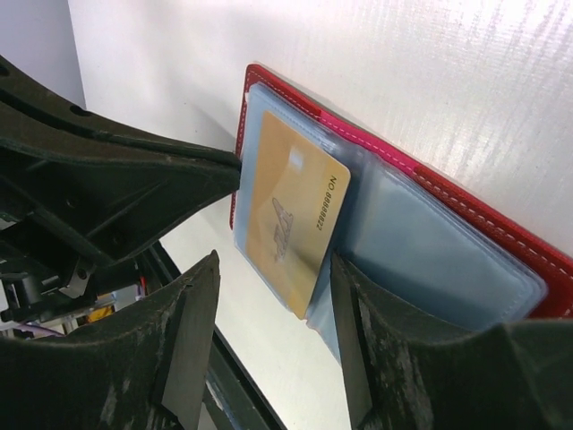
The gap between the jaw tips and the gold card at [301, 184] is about 3.5 centimeters.
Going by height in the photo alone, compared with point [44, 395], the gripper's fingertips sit higher.
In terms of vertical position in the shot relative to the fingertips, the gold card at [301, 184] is further up.
